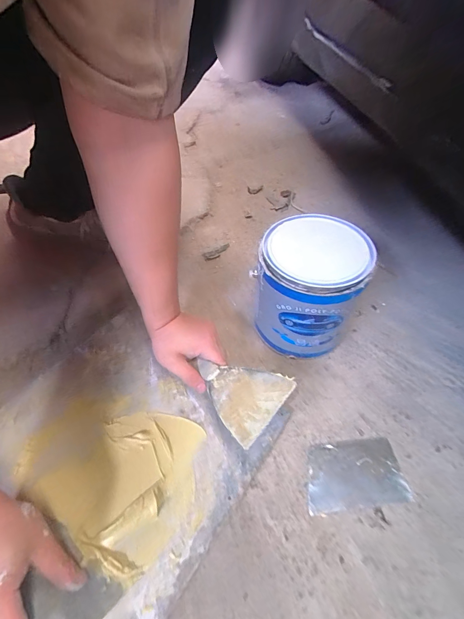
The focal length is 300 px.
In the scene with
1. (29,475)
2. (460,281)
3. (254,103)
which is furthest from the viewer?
(254,103)

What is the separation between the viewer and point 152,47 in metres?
0.228

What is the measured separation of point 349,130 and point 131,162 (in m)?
1.089

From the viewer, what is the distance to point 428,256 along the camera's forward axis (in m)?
0.639

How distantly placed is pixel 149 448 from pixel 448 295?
594 mm

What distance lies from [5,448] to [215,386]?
277 mm

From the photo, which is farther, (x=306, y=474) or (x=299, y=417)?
(x=299, y=417)

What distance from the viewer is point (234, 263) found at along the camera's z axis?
24.24 inches

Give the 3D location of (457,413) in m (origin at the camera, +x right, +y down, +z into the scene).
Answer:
(0.338, 0.155, 0.451)

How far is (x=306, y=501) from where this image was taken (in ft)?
1.218

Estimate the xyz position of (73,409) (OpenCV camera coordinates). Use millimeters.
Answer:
(-219, 139, 417)

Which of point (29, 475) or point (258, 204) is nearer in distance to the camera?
point (29, 475)

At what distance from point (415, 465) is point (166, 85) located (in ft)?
1.690

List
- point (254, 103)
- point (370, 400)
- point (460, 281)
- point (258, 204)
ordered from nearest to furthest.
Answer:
point (370, 400) < point (460, 281) < point (258, 204) < point (254, 103)

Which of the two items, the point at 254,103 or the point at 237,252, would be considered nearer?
the point at 237,252

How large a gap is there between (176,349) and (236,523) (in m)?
0.219

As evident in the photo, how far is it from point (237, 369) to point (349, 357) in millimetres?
205

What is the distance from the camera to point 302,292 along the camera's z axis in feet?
1.230

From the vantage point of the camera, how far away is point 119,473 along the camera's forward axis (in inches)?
14.51

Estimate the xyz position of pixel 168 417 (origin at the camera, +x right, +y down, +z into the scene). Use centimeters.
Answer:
(-8.7, 14.8, 41.4)

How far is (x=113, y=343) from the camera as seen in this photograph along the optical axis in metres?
0.488

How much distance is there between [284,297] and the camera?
15.37 inches

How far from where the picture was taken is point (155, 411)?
418 millimetres
